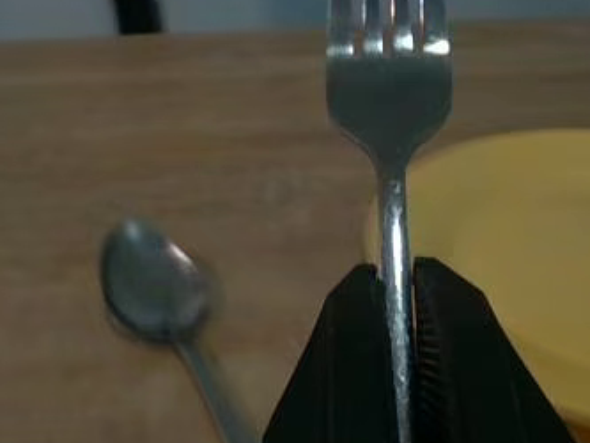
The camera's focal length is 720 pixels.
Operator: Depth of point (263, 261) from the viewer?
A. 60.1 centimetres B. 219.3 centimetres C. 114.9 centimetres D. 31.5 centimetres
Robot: D
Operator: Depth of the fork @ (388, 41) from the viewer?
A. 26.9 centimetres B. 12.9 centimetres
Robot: B
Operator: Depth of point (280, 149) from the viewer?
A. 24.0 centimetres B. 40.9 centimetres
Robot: B
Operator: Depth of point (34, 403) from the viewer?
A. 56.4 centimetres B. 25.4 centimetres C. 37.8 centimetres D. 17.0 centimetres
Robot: B
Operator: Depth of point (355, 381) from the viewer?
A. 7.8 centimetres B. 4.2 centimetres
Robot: A
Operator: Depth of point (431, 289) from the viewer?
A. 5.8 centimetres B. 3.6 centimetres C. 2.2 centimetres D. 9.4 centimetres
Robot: D
